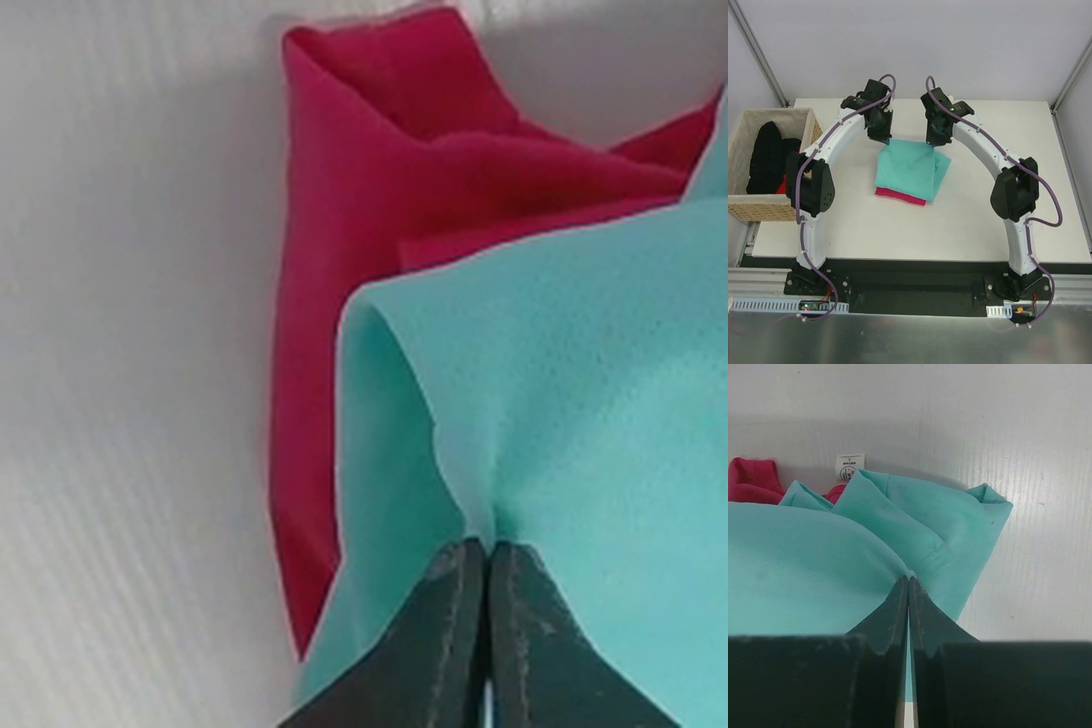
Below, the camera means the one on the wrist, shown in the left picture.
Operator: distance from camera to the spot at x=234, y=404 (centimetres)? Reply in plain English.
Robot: In this image, the depth of the spot at x=234, y=404 is roughly 27.3 cm.
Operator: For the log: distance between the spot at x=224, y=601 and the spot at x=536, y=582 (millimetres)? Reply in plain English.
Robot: The estimated distance from the spot at x=536, y=582 to the spot at x=224, y=601 is 171 mm.
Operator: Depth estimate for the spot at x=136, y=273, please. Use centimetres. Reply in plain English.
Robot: Along the camera's viewing axis, the spot at x=136, y=273 is 26.3 cm out.
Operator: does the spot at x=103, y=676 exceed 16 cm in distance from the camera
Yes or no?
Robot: yes
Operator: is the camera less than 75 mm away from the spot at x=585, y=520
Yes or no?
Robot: no
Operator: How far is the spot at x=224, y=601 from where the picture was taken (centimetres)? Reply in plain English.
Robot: The z-distance from the camera to the spot at x=224, y=601 is 28.8 cm.
